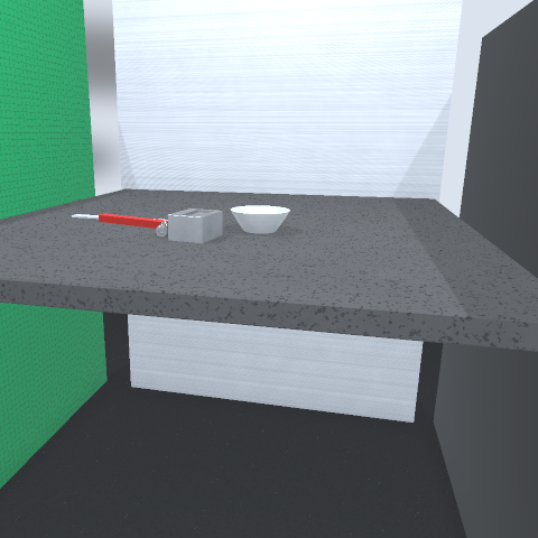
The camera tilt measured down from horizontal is 15 deg.
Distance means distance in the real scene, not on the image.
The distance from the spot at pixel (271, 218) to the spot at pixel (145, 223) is 22.4 centimetres.
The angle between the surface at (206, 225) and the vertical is 0 deg.
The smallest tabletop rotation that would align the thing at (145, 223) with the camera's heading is 65 deg.
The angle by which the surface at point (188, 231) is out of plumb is 0 deg.
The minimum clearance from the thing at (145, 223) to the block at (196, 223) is 5.0 centimetres.
